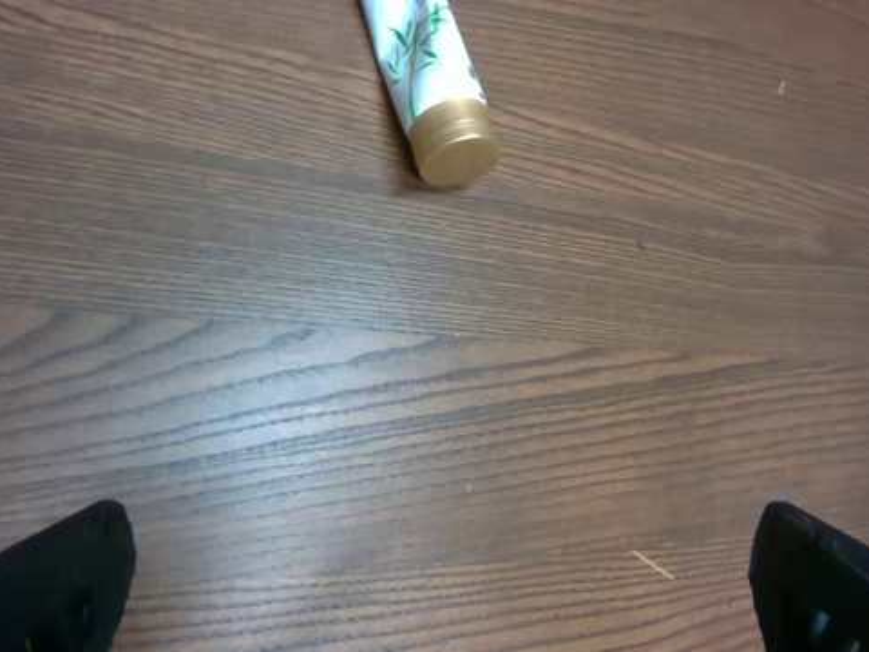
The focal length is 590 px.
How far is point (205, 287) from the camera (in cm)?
28.6
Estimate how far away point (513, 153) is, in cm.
38.1
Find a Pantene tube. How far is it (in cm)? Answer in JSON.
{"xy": [424, 62], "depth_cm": 32.7}
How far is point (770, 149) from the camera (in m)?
0.486
